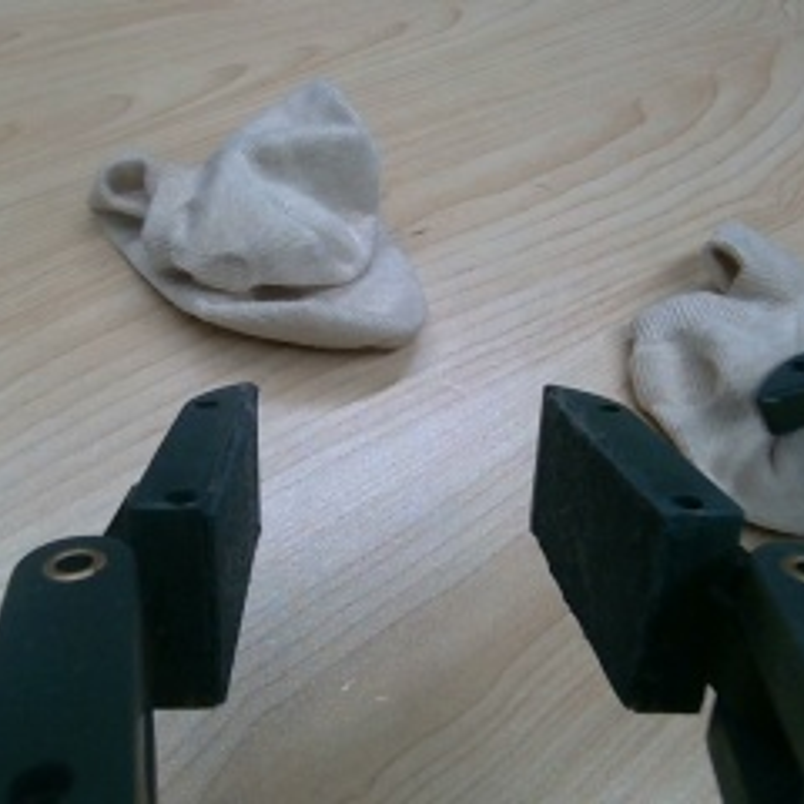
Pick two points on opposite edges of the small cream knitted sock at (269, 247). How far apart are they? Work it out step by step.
True size: about 6.7 cm
Opposite edges: (162, 291), (377, 205)
Size in pixels = sqrt((377 - 162)^2 + (291 - 205)^2) = 232 px
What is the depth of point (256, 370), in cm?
19.6
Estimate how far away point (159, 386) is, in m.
0.190
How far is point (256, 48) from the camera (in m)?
0.300
